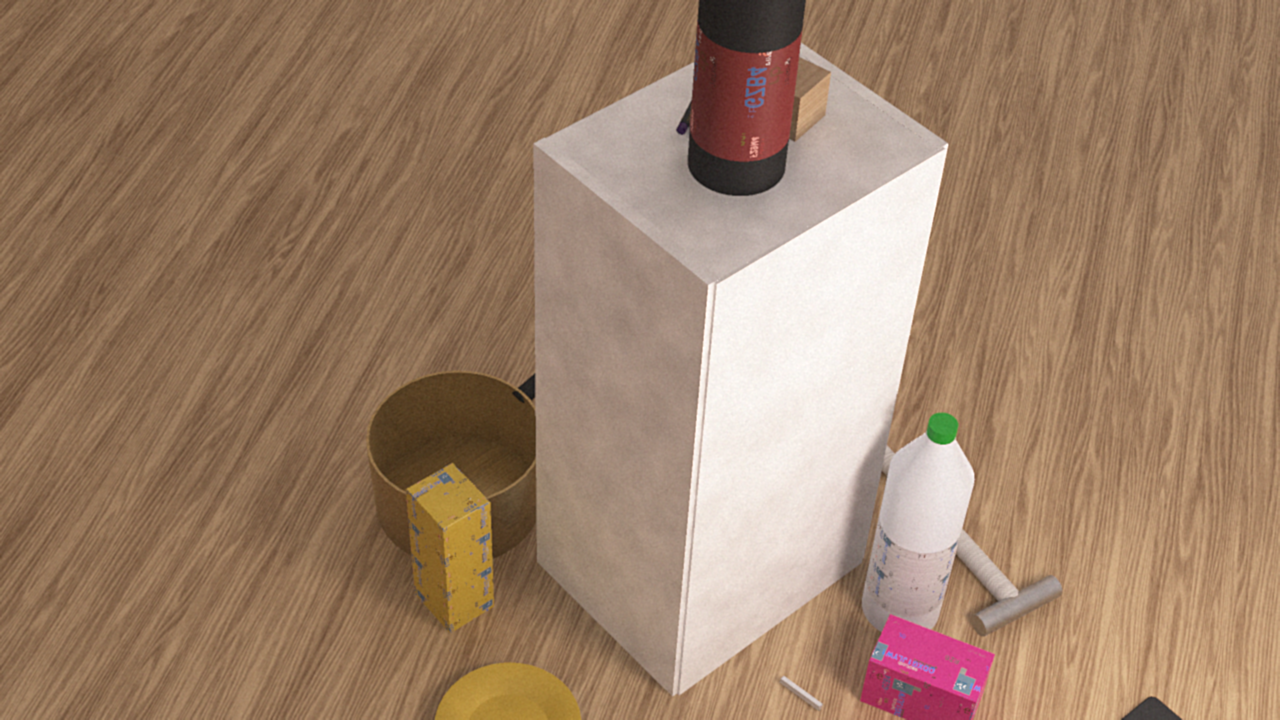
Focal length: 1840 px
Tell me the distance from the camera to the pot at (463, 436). Somewhere near 2.21 metres.
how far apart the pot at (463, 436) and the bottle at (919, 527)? Around 0.60 metres, point to point.
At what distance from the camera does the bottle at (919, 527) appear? 1.90 metres, roughly.
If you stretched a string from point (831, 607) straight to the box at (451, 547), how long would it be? ~0.45 metres
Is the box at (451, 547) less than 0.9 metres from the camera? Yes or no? No.
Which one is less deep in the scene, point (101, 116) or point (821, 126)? Point (821, 126), it seems.
